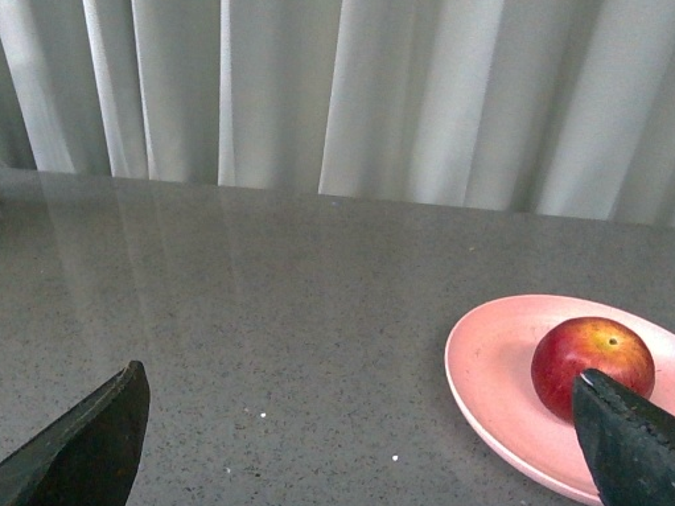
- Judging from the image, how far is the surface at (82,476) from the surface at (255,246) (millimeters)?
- Around 561mm
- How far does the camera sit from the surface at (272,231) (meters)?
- Around 0.667m
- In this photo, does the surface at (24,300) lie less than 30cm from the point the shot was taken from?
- No
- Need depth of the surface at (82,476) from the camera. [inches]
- Around 2.9in
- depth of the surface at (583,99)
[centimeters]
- Around 65.4cm
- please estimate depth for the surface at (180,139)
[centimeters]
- Around 75.4cm
